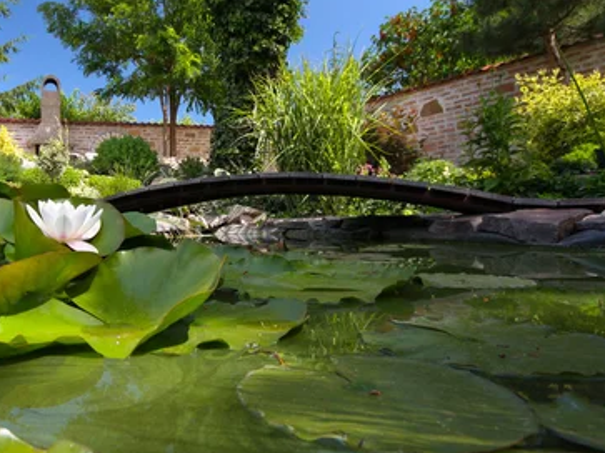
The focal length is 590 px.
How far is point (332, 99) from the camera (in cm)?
403.0
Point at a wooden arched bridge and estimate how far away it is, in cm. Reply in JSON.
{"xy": [335, 187], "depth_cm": 285.4}
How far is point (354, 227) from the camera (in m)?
3.270
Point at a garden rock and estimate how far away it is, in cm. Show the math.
Pixel: (534, 224)
Edge pixels: (480, 227), (590, 214)
Apparent size = sqrt((590 - 480)^2 + (227 - 214)^2) = 111 px
Physical size ≈ 47.7 cm
Distance = focal length * physical size / apparent size = 590 * 47.7 / 111 = 253.5 cm
